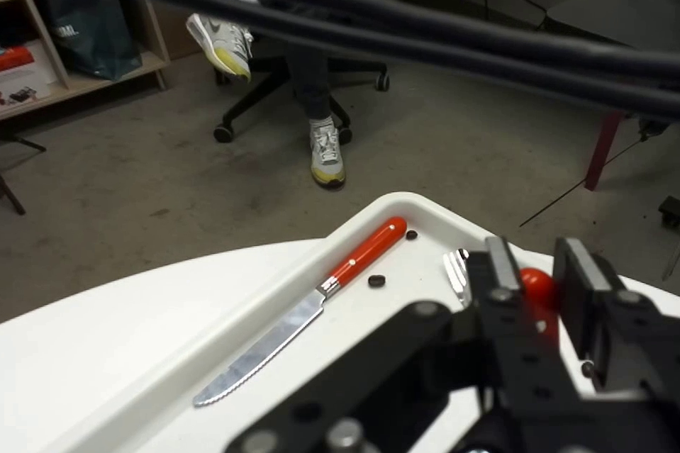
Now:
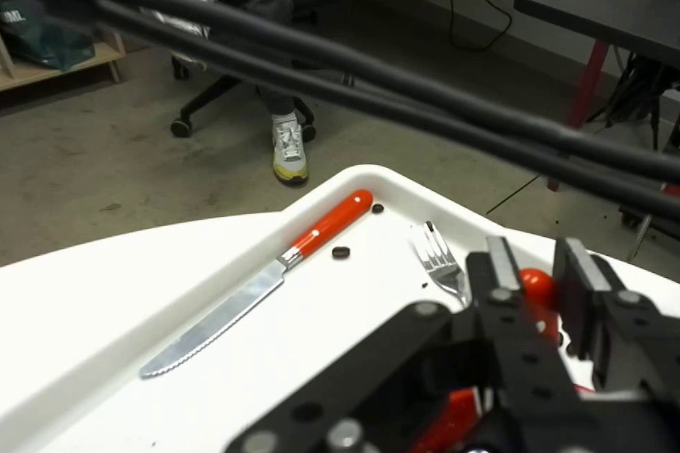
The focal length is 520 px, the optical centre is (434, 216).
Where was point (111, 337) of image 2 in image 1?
[167, 370]
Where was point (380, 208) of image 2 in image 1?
[413, 234]
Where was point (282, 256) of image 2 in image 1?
[321, 285]
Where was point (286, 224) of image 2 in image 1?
[325, 254]
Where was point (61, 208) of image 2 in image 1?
[114, 213]
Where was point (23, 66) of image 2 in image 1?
[77, 78]
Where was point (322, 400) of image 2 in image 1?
on the gripper
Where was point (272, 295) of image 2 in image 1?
[312, 325]
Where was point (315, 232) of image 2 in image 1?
[351, 261]
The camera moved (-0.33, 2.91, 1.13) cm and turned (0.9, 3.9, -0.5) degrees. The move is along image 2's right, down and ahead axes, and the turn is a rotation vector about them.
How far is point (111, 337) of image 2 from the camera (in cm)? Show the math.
Same point in image 1: (167, 370)
Lens distortion: small
With the camera's turn undone = (167, 370) rotated by (-0.9, -3.9, 0.5) degrees = (118, 383)
Parallax in y = 383 − 337 = 46 px
Pixels from centre = 383 − 216 = 167 px
Depth = (focal length × move down − pixels from centre × move ahead) / parallax = (520 × 2.91 − 167 × 1.13) / 46 = (1513.2 − 188.71) / 46 = 1324.49 / 46 = 28.8 cm
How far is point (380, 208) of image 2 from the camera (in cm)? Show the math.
Same point in image 1: (413, 234)
Lens distortion: small
With the camera's turn undone = (413, 234) rotated by (-0.9, -3.9, 0.5) degrees = (377, 242)
Parallax in y = 242 − 208 = 34 px
Pixels from centre = 242 − 216 = 26 px
Depth = (focal length × move down − pixels from centre × move ahead) / parallax = (520 × 2.91 − 26 × 1.13) / 34 = (1513.2 − 29.38) / 34 = 1483.82 / 34 = 43.6 cm
